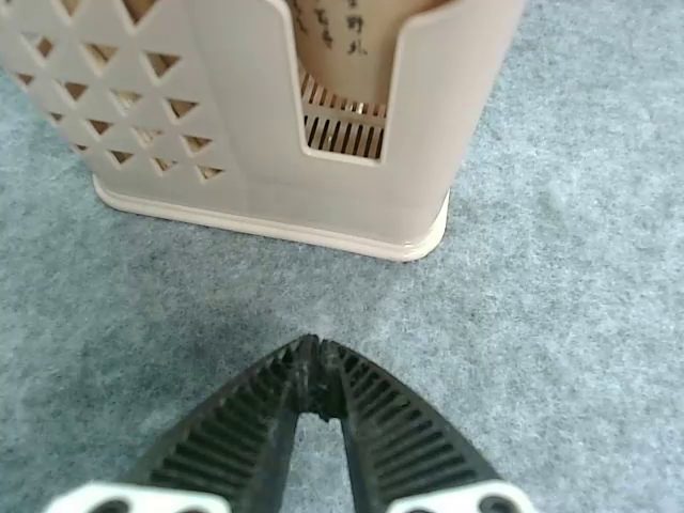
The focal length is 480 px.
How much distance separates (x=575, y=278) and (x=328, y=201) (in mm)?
101

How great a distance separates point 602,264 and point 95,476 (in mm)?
193

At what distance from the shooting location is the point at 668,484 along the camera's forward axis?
154 millimetres

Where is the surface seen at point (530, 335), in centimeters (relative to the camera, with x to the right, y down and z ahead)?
(6.4, 2.8, 17.6)

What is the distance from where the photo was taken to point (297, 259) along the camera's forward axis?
0.611ft

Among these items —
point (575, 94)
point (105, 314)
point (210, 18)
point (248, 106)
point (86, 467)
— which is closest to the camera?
point (210, 18)

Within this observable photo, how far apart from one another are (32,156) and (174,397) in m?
0.123

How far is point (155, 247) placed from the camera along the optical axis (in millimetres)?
186

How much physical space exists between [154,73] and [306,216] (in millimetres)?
71

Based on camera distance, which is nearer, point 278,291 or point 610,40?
point 278,291

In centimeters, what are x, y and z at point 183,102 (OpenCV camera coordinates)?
(-4.7, -4.2, 13.1)

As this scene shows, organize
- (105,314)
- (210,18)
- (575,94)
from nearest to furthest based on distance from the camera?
(210,18) → (105,314) → (575,94)

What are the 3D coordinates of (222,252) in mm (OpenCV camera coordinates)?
(-51, -2, 186)

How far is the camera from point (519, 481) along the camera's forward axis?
6.06 inches

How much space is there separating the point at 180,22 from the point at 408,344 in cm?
12.1

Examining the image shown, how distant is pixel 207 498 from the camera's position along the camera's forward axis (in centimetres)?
7.3

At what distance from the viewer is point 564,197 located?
20.3 centimetres

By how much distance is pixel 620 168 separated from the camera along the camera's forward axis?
21.1cm

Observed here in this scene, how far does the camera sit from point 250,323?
0.571 ft

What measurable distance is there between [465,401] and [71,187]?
175 millimetres

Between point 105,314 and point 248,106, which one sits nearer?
point 248,106

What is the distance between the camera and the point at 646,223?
19.9 cm
